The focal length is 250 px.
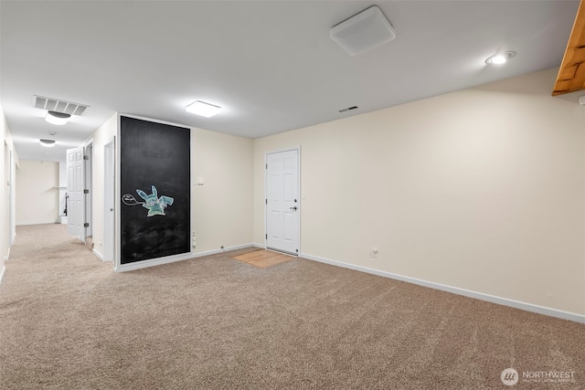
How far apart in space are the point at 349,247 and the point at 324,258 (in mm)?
603

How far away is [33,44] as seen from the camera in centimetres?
212

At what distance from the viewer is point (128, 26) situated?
1.91m

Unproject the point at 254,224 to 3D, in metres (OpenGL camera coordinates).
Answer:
(-0.90, -0.70, -5.93)

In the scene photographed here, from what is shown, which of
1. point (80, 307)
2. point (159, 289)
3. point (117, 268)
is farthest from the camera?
point (117, 268)

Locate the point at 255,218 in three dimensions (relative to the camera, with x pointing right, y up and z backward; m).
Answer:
(-0.88, -0.56, -5.90)

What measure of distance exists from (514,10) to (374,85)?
1363mm

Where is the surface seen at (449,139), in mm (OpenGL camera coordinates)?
(2034, 724, -3232)

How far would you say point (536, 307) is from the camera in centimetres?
266

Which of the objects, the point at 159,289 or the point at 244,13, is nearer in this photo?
the point at 244,13

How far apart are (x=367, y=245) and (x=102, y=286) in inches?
151

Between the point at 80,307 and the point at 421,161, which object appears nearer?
the point at 80,307

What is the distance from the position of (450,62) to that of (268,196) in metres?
4.01

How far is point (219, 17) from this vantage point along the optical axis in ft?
6.00

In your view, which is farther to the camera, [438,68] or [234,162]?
[234,162]

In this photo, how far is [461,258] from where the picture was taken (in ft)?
10.3

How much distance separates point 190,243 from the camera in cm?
476

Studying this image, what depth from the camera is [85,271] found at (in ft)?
13.0

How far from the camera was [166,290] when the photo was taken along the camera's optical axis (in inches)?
127

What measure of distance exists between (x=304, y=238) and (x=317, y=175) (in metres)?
1.26

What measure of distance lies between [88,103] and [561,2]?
16.6 feet

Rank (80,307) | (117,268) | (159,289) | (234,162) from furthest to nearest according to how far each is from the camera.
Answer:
(234,162) > (117,268) > (159,289) > (80,307)

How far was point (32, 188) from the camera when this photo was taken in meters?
9.20
